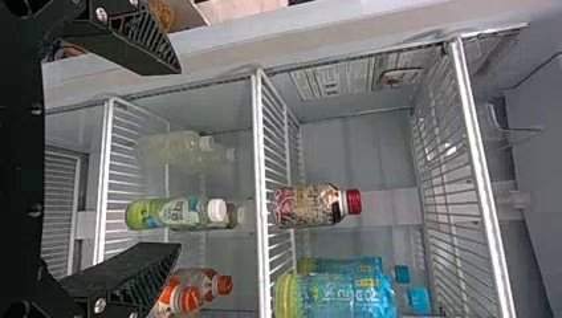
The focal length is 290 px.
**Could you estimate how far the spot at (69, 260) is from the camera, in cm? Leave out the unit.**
85

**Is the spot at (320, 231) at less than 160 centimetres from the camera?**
Yes.

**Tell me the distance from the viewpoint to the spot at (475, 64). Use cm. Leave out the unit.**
49

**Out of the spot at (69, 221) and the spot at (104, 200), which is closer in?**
spot at (104, 200)

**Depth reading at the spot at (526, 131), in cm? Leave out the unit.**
39

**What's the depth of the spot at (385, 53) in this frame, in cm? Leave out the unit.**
43

